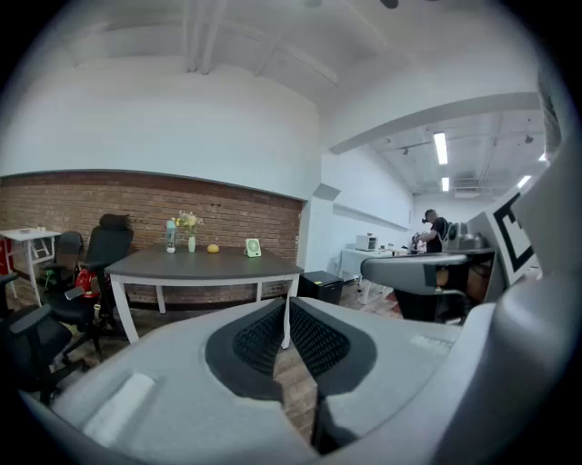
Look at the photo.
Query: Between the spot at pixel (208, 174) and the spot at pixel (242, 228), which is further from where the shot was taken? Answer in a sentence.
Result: Ranking the spot at pixel (242, 228) and the spot at pixel (208, 174) by depth, the farther comes out as the spot at pixel (242, 228).
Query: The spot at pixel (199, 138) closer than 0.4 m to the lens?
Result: No.
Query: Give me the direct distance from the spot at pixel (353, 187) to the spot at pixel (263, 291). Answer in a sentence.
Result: The distance separating the spot at pixel (353, 187) and the spot at pixel (263, 291) is roughly 2.24 m.
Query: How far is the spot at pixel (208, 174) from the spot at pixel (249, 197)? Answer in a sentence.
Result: As the crow flies, the spot at pixel (208, 174) to the spot at pixel (249, 197) is 0.50 m.
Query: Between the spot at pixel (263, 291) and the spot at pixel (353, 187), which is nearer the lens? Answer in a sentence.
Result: Between the spot at pixel (353, 187) and the spot at pixel (263, 291), the lens is nearest to the spot at pixel (263, 291).
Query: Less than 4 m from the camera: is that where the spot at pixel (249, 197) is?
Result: Yes.
